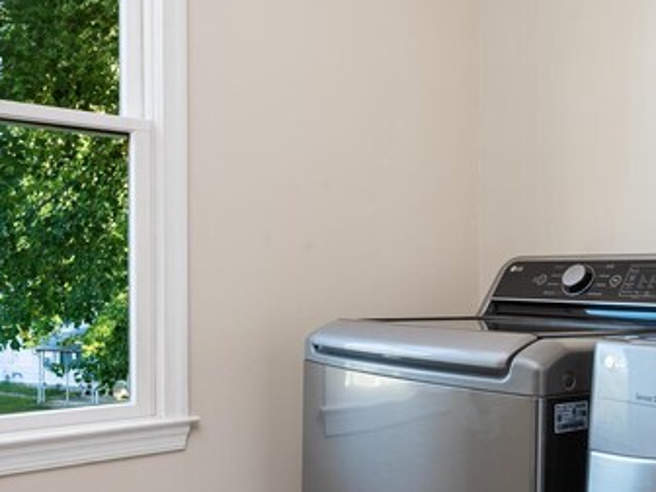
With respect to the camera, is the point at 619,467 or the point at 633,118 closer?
the point at 619,467

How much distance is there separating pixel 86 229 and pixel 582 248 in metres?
1.22

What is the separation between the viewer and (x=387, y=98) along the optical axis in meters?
2.25

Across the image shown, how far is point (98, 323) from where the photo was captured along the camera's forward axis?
1.83m

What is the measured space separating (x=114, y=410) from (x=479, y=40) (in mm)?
1473

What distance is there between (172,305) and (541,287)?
817 millimetres

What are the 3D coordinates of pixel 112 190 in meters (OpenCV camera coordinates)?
(-0.47, -0.12, 1.84)

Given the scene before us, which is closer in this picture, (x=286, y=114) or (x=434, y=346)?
(x=434, y=346)

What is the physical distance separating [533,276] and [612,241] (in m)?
0.31

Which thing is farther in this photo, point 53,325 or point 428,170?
point 428,170

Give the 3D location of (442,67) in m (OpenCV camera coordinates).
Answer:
(0.33, -0.51, 2.37)

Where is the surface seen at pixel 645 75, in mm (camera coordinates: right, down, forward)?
(774, -417, 1987)

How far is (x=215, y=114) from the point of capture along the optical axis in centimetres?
193

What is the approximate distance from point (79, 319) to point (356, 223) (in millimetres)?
733

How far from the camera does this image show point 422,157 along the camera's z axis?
2311 millimetres

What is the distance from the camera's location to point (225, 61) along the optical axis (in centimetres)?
195

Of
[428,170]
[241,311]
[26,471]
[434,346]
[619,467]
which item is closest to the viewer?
[619,467]

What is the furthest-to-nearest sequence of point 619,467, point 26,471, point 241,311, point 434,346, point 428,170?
point 428,170 > point 241,311 > point 26,471 > point 434,346 > point 619,467

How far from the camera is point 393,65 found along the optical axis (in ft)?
7.43

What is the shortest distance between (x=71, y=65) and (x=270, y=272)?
628 mm

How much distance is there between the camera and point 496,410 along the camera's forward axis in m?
1.25

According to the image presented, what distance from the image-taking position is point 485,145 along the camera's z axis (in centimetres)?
242

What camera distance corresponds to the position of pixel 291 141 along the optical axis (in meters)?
2.05
